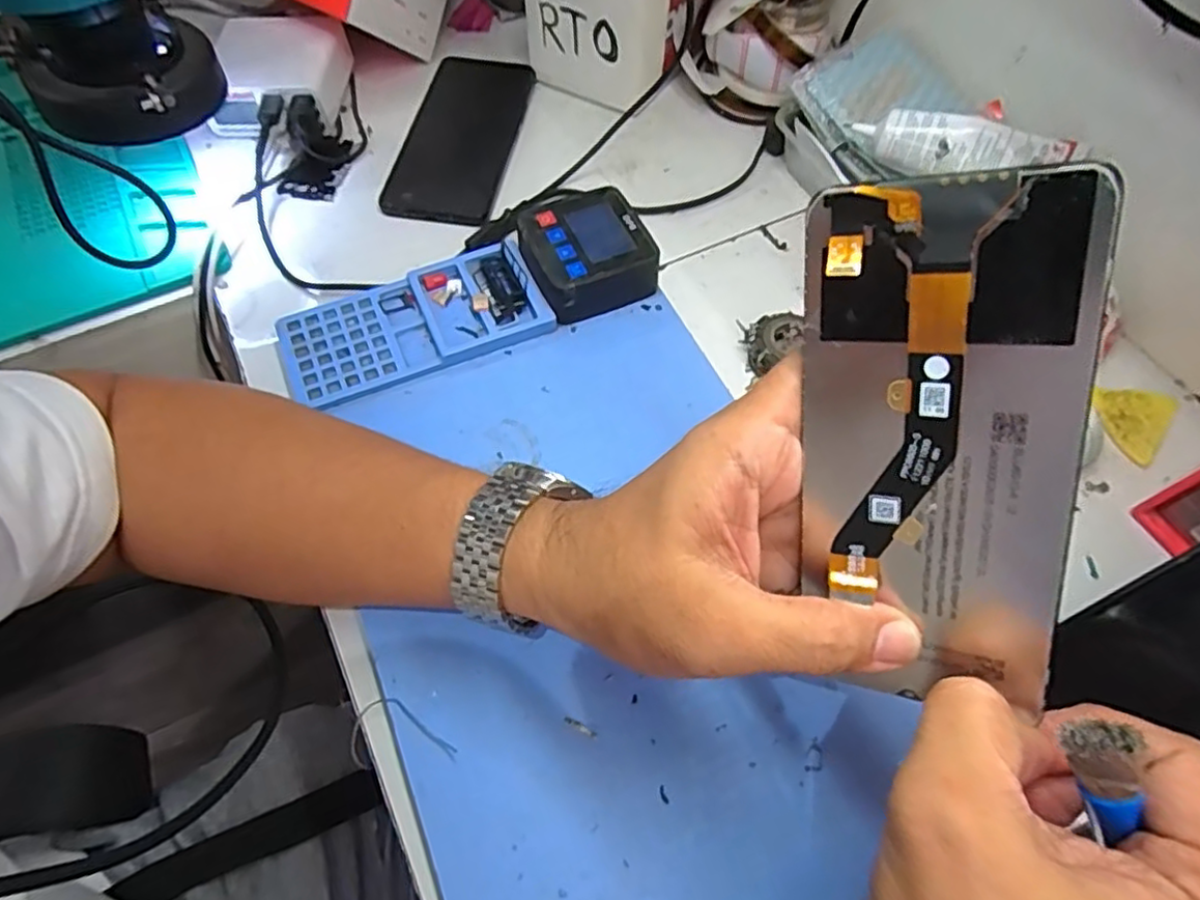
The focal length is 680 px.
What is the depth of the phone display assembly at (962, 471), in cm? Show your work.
Edges: (970, 171), (891, 693)
Actual size parallel to the image plane ≈ 15.1 cm
Size in pixels = √((970 − 891)² + (693 − 171)²) = 528 px
Distance = focal length × actual size ÷ size in pixels = 680 × 15.1 ÷ 528 = 19.4 cm
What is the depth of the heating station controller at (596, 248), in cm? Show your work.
Edges: (530, 273), (649, 232)
Actual size parallel to the image plane ≈ 7.6 cm
Size in pixels = √((649 − 530)² + (273 − 232)²) = 126 px
Distance = focal length × actual size ÷ size in pixels = 680 × 7.6 ÷ 126 = 41.0 cm
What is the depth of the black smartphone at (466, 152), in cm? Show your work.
Edges: (485, 60), (429, 221)
Actual size parallel to the image plane ≈ 12.1 cm
Size in pixels = √((485 − 429)² + (221 − 60)²) = 170 px
Distance = focal length × actual size ÷ size in pixels = 680 × 12.1 ÷ 170 = 48.4 cm
